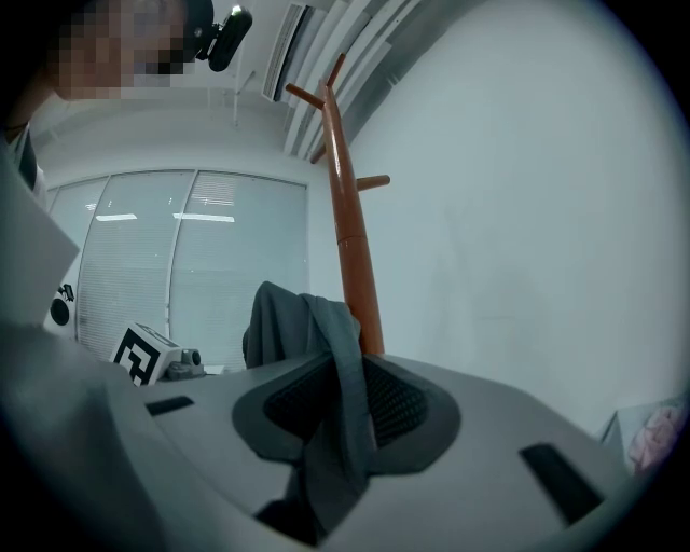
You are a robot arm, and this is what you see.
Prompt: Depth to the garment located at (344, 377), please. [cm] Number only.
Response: 10

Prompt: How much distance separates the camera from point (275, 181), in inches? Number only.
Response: 50

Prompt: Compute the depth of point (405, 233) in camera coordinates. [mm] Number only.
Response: 763

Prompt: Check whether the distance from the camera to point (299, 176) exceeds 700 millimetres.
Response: Yes.

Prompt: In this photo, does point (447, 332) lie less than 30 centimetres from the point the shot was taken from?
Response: No.

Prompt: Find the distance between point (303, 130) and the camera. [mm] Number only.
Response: 1120

